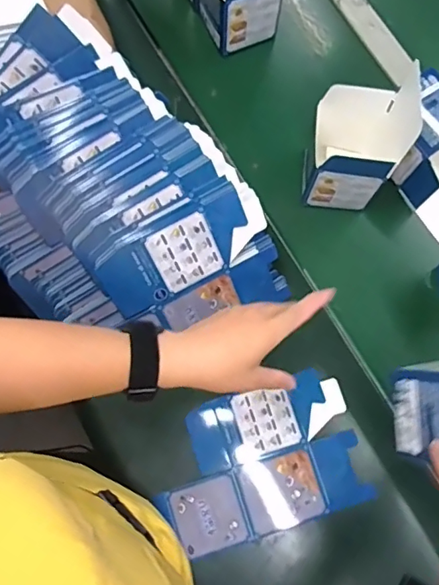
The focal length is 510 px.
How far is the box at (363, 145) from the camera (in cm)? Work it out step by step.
Edge pixels: (417, 60), (306, 205)
Real size: about 20.6 cm
Size in pixels = sqrt((417 - 306)^2 + (205 - 60)^2) = 183 px
Depth = focal length * real size / size in pixels = 510 * 20.6 / 183 = 57.4 cm
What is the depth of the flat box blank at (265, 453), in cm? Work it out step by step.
Edge pixels: (155, 502), (356, 435)
Real size: about 24.5 cm
Size in pixels = sqrt((356 - 155)^2 + (502 - 435)^2) = 212 px
Depth = focal length * real size / size in pixels = 510 * 24.5 / 212 = 58.9 cm
